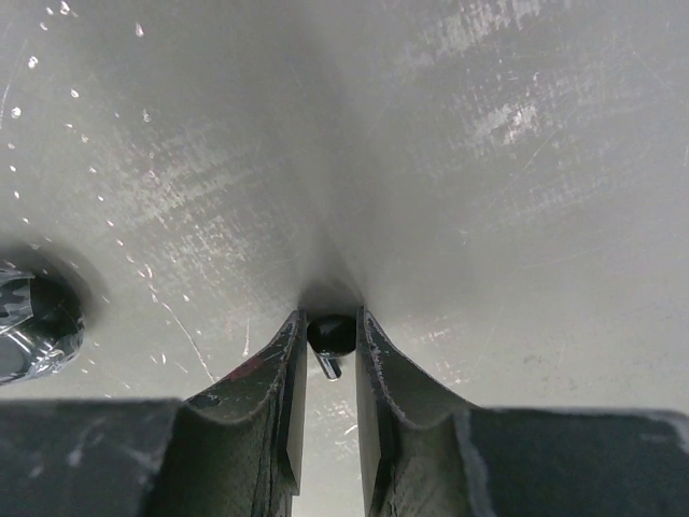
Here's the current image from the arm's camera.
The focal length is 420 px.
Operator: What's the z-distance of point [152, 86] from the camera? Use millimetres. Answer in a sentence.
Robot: Point [152, 86] sits 111 mm from the camera.
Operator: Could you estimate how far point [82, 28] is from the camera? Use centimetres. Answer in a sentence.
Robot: From where the picture was taken, point [82, 28] is about 10.4 cm away.
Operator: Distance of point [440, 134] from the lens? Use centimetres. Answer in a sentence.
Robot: Seen from the camera, point [440, 134] lies at a depth of 11.6 cm.
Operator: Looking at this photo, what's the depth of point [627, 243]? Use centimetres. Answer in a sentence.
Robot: In camera coordinates, point [627, 243] has a depth of 13.2 cm.
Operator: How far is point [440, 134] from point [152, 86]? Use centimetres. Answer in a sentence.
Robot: Between point [440, 134] and point [152, 86], the distance is 7.8 cm.
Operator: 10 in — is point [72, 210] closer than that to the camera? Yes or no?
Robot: yes
